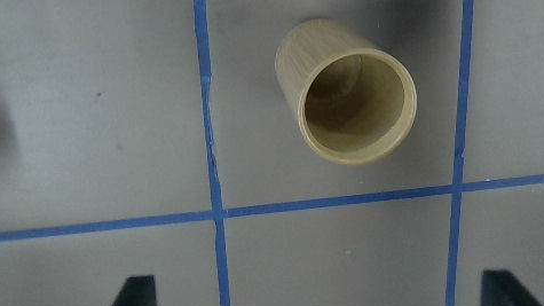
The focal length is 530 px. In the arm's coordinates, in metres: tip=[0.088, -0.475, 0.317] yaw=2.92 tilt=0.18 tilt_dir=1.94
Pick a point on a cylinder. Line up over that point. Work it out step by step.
Cylinder: pixel (351, 96)
Where the gripper would land: (253, 71)
Gap right in the picture ~ 0.084 m
Gap up in the picture ~ -0.022 m
Picture right, in the arm's axes = (cos(yaw), sin(yaw)) = (cos(2.92), sin(2.92)) = (-0.976, 0.220)
Picture up, in the arm's axes = (-sin(yaw), cos(yaw)) = (-0.220, -0.976)
Move = gap right * picture right + gap up * picture up = 0.084 * (-0.976, 0.220) + (-0.022) * (-0.220, -0.976) = (-0.077, 0.040) m
Goal = tip + move = (0.088, -0.475) + (-0.077, 0.040) = (0.011, -0.435) m
Length of the move = sqrt((-0.077)**2 + 0.040**2) = 0.087 m
Already lined up (within 0.02 m)? 0.087 >= 0.02, so no
